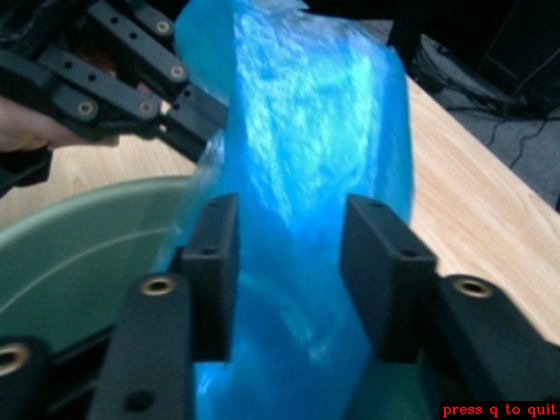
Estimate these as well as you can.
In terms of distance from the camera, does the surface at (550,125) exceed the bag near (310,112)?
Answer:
Yep
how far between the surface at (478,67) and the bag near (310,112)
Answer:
roughly 162 cm
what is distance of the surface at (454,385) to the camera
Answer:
About 6 cm from the camera.
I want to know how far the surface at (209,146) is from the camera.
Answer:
Depth: 15 cm.
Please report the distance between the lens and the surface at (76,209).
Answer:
16 cm or so.
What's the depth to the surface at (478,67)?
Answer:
It's roughly 148 cm from the lens.
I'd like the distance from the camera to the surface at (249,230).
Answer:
I'd estimate 13 cm.
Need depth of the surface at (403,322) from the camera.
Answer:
Roughly 8 cm from the viewpoint.
